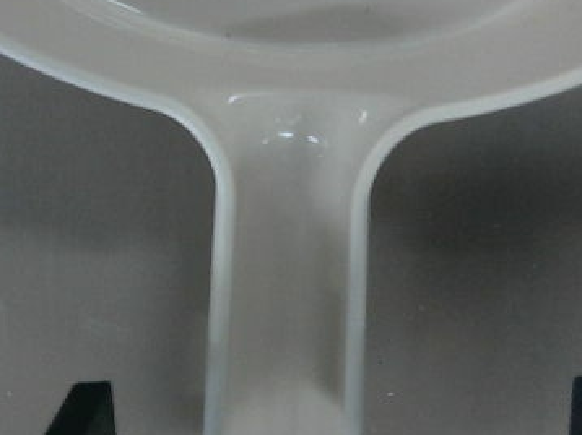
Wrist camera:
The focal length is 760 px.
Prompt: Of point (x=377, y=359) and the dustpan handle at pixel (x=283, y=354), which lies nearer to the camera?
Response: the dustpan handle at pixel (x=283, y=354)

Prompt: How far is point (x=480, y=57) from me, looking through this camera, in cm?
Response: 18.8 cm

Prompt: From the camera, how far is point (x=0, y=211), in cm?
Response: 21.7 cm

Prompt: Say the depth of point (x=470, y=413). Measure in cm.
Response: 23.4 cm

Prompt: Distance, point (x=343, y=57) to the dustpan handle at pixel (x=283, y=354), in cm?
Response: 8.3 cm

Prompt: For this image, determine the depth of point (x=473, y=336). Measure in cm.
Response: 22.8 cm

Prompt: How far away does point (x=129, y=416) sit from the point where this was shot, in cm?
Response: 23.3 cm

